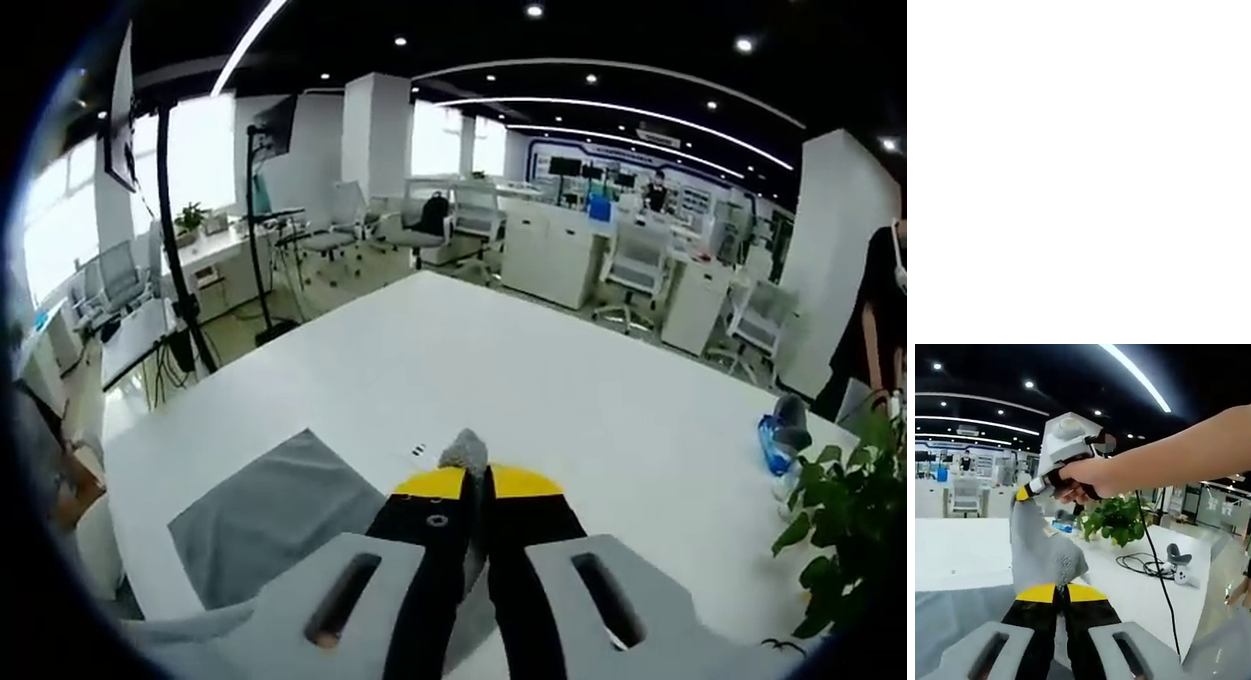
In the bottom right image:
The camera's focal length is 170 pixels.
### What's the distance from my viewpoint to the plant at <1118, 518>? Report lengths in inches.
30.9

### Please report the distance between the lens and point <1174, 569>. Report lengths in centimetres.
69.7

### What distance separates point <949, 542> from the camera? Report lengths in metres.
0.531

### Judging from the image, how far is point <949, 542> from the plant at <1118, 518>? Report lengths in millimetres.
791

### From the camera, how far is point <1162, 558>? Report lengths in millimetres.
856

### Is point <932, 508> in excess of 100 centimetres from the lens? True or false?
True

